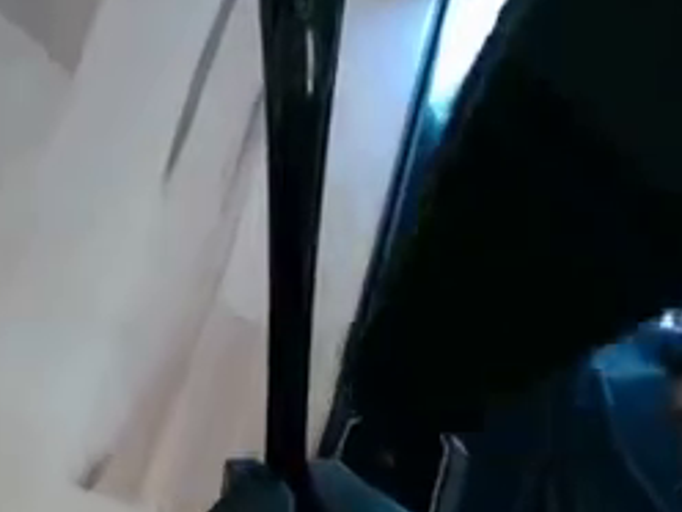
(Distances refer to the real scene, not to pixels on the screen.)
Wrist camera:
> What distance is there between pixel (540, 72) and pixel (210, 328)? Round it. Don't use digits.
Twenty-three centimetres.
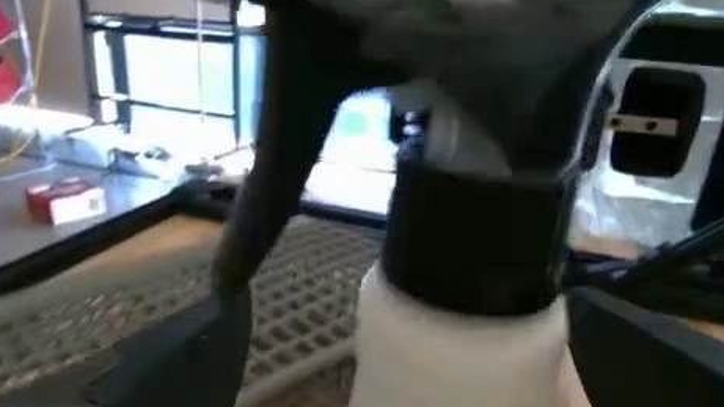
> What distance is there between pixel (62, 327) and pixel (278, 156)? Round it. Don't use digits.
Twenty-four centimetres.
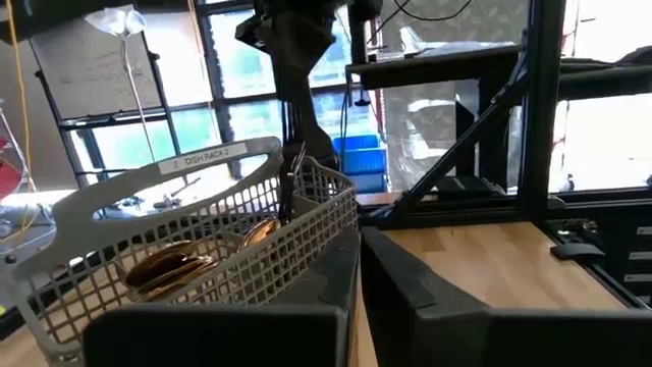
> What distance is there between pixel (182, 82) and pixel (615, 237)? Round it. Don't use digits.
Three hundred fourteen centimetres.
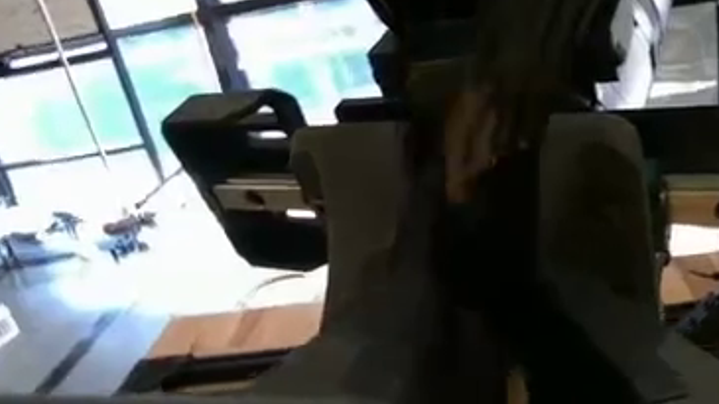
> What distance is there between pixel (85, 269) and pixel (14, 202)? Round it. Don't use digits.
Ninety-three centimetres.
